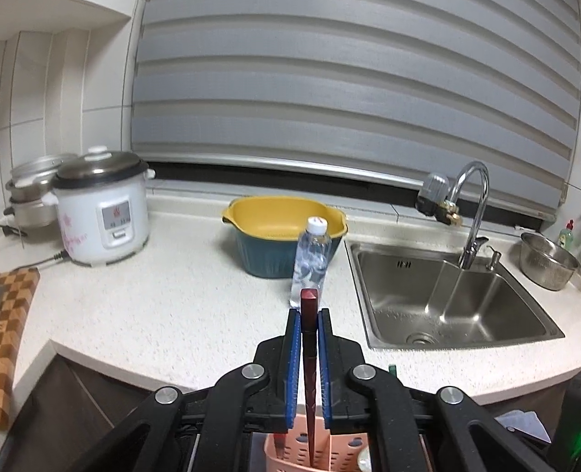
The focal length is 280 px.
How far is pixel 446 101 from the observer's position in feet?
2.331

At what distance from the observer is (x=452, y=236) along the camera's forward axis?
2.762 ft

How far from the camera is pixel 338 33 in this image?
0.656m

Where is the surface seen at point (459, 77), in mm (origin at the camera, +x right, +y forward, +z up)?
(521, 669, 506)

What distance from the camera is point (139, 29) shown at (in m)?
0.646

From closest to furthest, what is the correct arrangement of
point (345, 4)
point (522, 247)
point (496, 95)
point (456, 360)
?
point (456, 360), point (345, 4), point (496, 95), point (522, 247)

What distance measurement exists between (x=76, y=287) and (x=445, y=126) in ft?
3.555

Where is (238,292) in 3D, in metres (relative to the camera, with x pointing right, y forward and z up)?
(-0.105, 0.554, -0.112)

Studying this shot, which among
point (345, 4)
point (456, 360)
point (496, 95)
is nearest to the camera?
point (456, 360)

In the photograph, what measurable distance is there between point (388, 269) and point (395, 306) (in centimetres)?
13.6

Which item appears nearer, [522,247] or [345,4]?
[345,4]

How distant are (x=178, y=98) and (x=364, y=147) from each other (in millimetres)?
596

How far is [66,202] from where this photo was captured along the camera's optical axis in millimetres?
459

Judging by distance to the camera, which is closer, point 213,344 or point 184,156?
point 213,344

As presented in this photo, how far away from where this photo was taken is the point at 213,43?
26.85 inches

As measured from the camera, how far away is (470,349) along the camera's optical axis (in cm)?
43.0

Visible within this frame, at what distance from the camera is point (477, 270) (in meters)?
0.759

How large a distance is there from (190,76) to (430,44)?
73.8 centimetres

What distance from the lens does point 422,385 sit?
364 millimetres

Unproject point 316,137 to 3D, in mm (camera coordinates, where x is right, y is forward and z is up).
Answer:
(75, 794, 291)

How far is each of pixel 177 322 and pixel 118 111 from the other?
0.730 m

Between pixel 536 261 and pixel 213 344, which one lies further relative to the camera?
pixel 536 261

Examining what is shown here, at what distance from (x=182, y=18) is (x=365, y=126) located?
680mm
